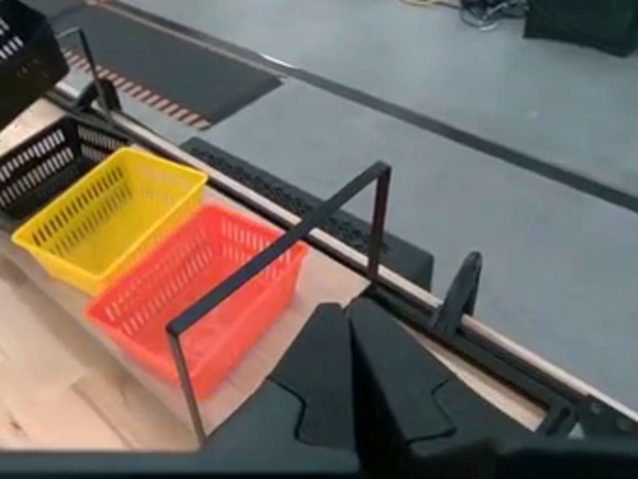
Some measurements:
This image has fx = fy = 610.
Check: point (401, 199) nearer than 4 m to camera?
yes

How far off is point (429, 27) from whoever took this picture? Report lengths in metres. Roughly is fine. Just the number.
3.0

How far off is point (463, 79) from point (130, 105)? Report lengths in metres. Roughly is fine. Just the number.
1.4

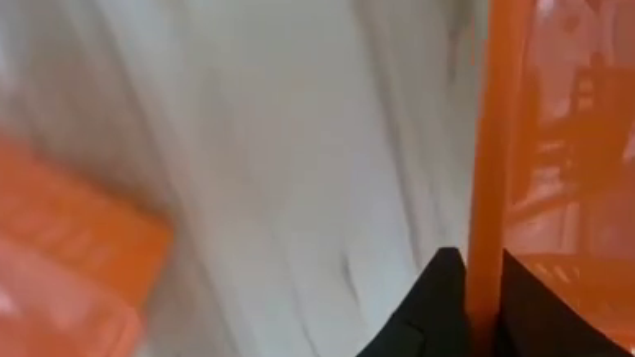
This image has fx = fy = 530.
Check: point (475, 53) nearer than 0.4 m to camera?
yes

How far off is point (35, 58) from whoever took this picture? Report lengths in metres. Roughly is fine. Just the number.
0.2

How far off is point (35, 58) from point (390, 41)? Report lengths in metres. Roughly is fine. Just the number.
0.1

